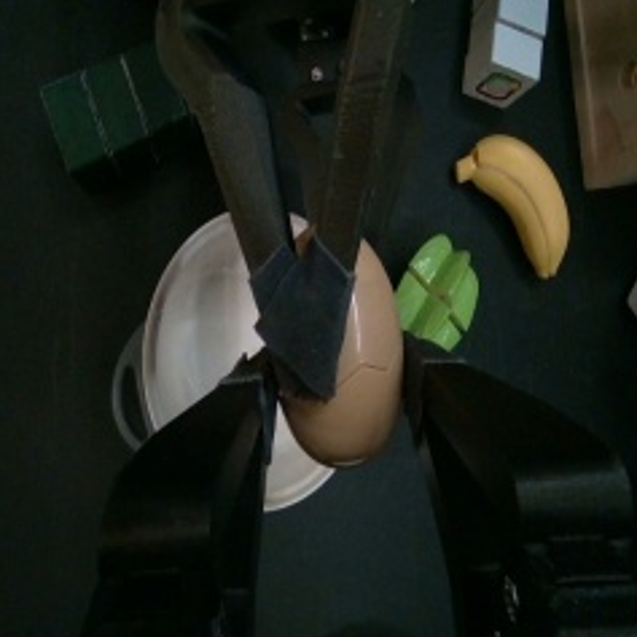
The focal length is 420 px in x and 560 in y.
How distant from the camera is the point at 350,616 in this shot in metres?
0.253

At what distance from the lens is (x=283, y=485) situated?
0.244 meters

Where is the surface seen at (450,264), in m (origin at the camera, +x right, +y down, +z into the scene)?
(0.079, -0.024, 0.254)

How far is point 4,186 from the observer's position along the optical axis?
0.229 m

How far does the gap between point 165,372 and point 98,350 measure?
0.045m

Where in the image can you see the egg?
(348, 374)

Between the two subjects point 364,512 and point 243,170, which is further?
point 364,512

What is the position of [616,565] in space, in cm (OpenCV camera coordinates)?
(5.0, 3.1, 7.0)

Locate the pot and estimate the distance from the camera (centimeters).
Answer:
[205,302], 23.7 centimeters

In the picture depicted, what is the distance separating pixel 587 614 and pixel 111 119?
23.7 cm

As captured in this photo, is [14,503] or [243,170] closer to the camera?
[243,170]

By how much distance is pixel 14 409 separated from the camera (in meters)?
0.224

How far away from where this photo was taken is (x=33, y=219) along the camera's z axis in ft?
0.758

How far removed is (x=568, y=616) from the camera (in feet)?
0.214

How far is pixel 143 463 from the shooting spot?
8.0cm

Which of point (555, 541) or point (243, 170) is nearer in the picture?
point (555, 541)

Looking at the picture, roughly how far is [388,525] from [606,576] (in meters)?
0.203

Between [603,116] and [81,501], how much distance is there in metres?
0.368

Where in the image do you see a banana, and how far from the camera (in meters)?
(520, 202), 0.265 meters

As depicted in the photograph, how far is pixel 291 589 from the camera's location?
248 millimetres
